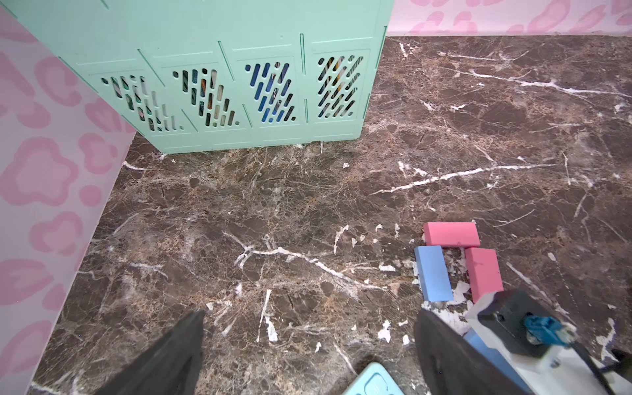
Q1. what's the real distance the pink block at x=451, y=234 to the green file organizer at x=239, y=86
A1. Looks like 31.4 centimetres.

Q2. At what distance from the camera does the pink block at x=451, y=234 appear?
A2. It's roughly 28.3 centimetres from the lens.

Q3. Compared with the green file organizer at x=239, y=86, is pixel x=317, y=199 closer to the camera?
A3. no

Q4. need distance pixel x=88, y=171 to pixel x=250, y=99
A4. Approximately 30.7 centimetres.

